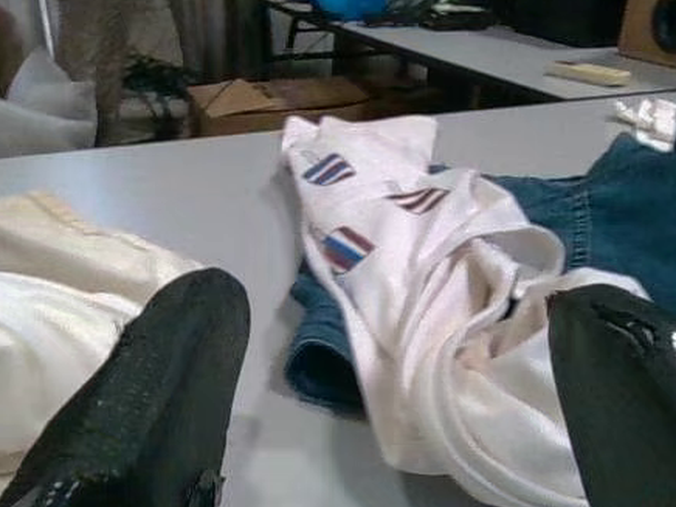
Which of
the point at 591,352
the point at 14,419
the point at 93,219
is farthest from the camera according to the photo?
the point at 93,219

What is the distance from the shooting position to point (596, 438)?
8.4 centimetres

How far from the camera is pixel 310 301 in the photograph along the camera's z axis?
0.341 m

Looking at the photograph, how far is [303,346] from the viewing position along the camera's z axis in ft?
0.967

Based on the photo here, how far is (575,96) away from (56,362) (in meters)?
0.829

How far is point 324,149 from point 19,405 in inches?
14.86

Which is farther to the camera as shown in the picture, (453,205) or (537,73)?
(537,73)

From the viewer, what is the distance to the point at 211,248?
1.480ft

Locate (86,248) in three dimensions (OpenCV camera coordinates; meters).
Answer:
(-0.131, -0.002, 0.329)

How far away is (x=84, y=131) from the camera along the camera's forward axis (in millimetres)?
1175

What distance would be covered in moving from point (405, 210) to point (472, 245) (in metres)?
0.096

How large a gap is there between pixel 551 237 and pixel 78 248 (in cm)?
25.0

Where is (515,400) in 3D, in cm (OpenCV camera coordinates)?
(5.9, 4.9, 20.7)

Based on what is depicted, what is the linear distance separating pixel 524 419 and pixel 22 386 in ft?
0.510

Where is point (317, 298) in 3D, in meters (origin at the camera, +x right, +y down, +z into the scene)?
(-0.011, 0.024, 0.340)

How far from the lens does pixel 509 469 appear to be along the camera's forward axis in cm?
19.8

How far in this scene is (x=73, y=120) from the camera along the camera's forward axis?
3.987 ft

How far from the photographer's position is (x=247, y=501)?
0.253 meters

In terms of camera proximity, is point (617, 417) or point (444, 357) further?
point (444, 357)

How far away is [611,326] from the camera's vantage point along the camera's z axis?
0.078 m

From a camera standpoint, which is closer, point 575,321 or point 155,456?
point 155,456

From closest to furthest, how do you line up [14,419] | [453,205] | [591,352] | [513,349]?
[591,352]
[14,419]
[513,349]
[453,205]

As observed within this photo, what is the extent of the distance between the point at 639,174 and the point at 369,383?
232 millimetres
